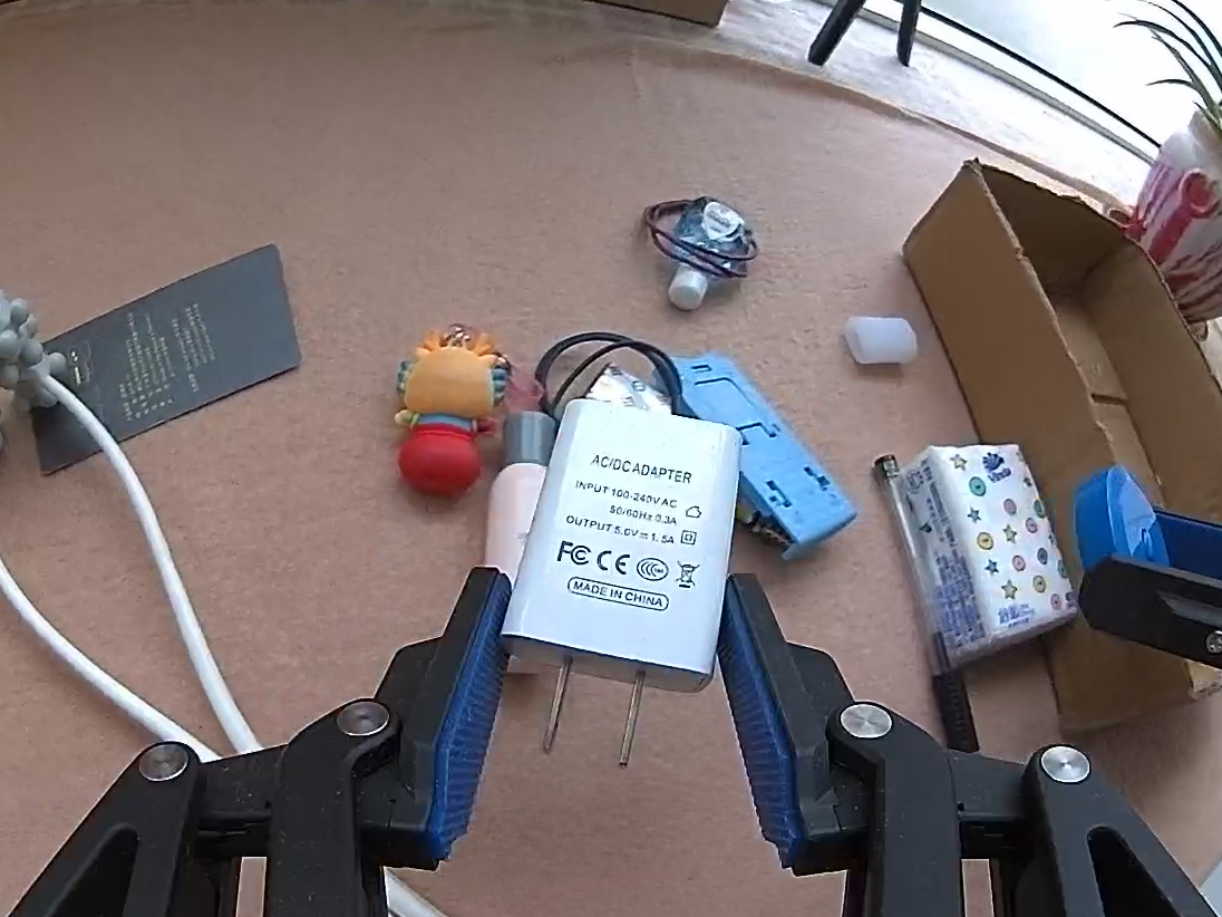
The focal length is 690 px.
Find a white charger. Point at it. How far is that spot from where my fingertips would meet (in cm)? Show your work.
Where the fingertips would meet: at (611, 583), depth ≈ 13.1 cm
White charger: at (631, 533), depth ≈ 11.5 cm
Ahead = object depth - fingertip depth = 11.5 - 13.1 = -1.6 cm
Right of the fingertips ≈ 0.3 cm
Down from the fingertips ≈ -1.3 cm
Straight-line distance = sqrt(ahead^2 + right^2 + down^2) = sqrt((-1.6)^2 + 0.3^2 + (-1.3)^2) = 2.1 cm
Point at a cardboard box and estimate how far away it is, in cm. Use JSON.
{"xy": [1021, 292], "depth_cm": 24.6}
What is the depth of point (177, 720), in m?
0.13
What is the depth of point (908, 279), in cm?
31.9
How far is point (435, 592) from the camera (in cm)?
17.5
